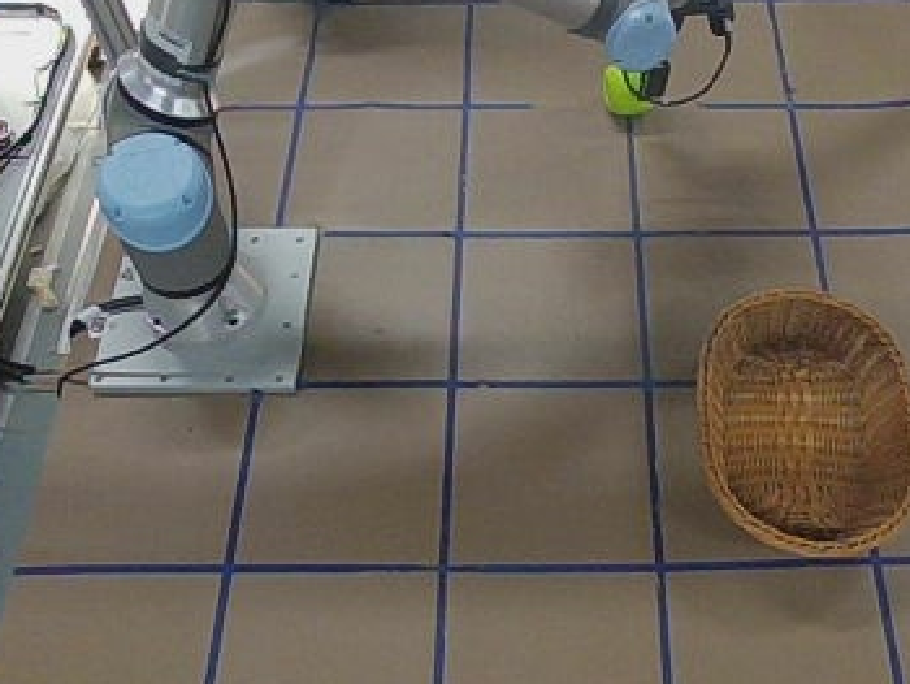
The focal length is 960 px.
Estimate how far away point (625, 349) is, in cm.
120.2
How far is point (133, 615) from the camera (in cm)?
103.6
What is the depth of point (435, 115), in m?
1.406
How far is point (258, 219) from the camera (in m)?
1.314
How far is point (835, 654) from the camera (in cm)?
101.0
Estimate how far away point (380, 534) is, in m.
1.082
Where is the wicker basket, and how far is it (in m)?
(809, 420), 1.128 m
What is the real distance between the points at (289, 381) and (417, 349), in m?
0.161
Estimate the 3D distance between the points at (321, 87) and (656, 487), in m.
0.816
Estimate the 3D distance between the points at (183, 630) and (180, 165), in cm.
50.1
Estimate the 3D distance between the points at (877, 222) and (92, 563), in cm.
107.0
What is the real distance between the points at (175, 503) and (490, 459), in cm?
36.3
